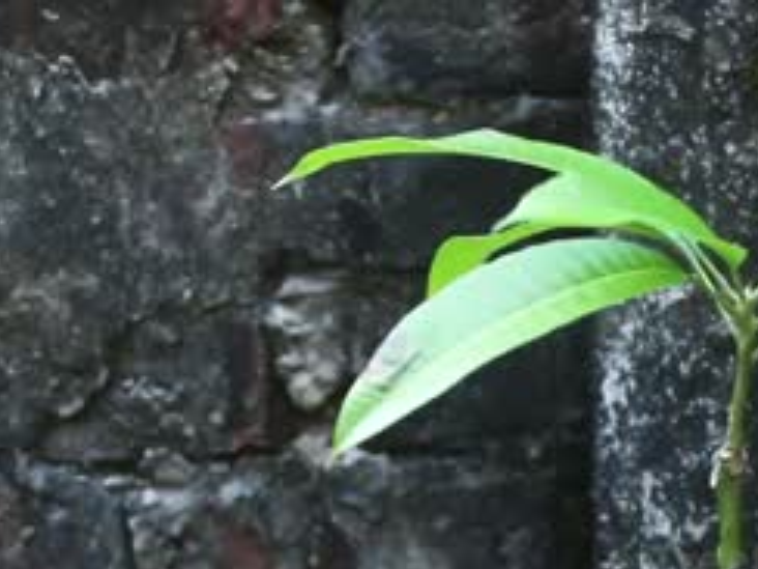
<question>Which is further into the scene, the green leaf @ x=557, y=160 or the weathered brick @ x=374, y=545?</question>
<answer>weathered brick</answer>
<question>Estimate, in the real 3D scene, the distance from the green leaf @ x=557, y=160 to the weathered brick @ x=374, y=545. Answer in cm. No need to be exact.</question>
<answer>36</answer>
